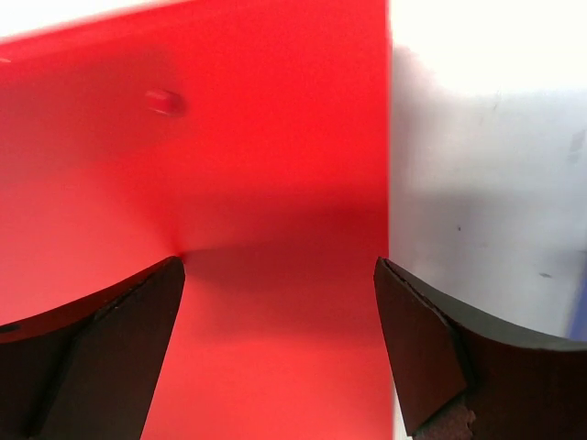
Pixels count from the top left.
[request] Is it the case that the spot at pixel (535, 310) lies farther from the camera than the spot at pixel (15, 314)? Return a boolean.
[reply] True
[request] Is it the case that the spot at pixel (515, 292) lies farther from the camera than the spot at pixel (504, 414)? Return a boolean.
[reply] True
[request] How far is the spot at pixel (509, 71) from where the picture was taken? No need to be exact.
[reply] 18 cm
[request] Estimate the real-world distance between the spot at pixel (504, 414) and the spot at pixel (535, 310). No need to be exact.
[reply] 18 cm
[request] Checking: how far is the spot at pixel (448, 64) from the spot at pixel (15, 314)? No need to be exact.
[reply] 25 cm
[request] what is distance of the spot at pixel (533, 170) to the camera
No need to be exact.
[reply] 19 cm
[request] I need to know: is the spot at pixel (448, 64) over 40 cm from the camera? Return a boolean.
[reply] False
